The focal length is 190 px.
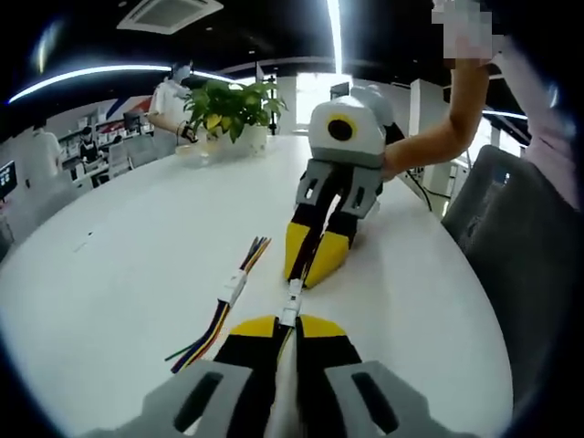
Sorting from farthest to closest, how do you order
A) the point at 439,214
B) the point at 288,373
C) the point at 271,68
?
1. the point at 271,68
2. the point at 439,214
3. the point at 288,373

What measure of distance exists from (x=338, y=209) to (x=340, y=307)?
0.083 m

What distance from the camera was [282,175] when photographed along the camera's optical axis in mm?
442

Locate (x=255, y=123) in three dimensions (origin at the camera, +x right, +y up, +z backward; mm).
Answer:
(-131, 363, -604)

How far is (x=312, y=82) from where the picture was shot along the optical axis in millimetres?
4271

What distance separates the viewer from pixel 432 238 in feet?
0.699

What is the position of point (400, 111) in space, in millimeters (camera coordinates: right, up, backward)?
(2942, 3098, -3918)

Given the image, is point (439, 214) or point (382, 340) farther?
point (439, 214)

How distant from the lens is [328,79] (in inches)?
162.18

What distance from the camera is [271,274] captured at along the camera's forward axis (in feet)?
0.550

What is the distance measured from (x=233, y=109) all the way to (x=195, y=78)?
220.70 inches

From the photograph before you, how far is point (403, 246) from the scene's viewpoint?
20.0 cm

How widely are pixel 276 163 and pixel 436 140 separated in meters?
0.444

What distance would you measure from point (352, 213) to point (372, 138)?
72 mm

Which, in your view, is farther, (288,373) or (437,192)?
(437,192)

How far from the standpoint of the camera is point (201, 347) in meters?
0.098

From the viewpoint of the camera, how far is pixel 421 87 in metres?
2.699
